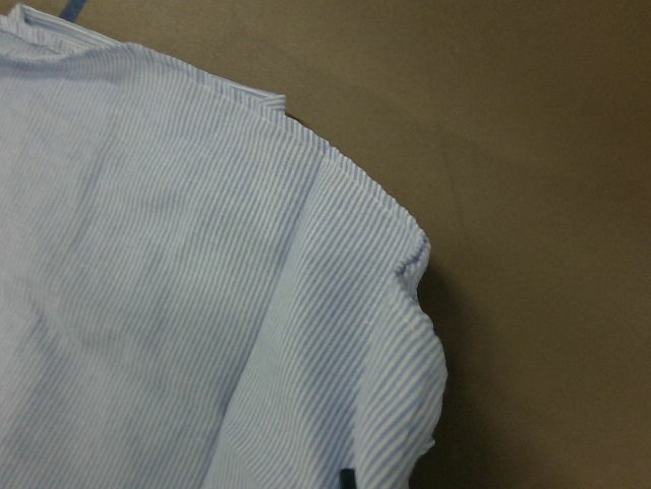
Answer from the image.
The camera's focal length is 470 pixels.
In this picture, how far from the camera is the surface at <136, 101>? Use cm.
23.6 centimeters
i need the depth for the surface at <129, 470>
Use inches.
8.2 inches
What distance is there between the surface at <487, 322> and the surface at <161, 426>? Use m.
0.150 meters
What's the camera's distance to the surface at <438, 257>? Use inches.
8.1 inches
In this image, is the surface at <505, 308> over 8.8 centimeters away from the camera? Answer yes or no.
Yes
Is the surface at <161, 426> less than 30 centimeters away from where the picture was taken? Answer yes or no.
Yes
